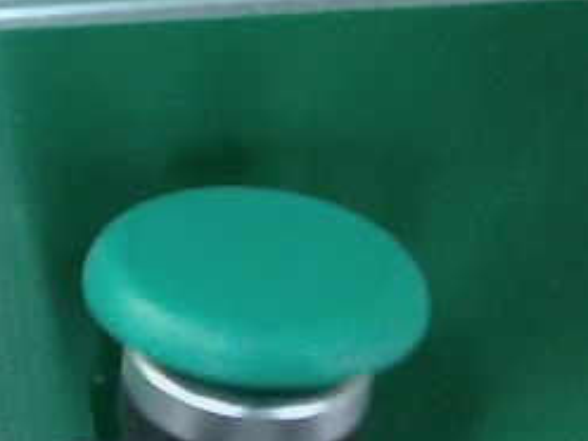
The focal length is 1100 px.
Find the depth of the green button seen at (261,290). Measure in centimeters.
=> 12.7 cm
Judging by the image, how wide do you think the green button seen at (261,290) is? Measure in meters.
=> 0.041 m
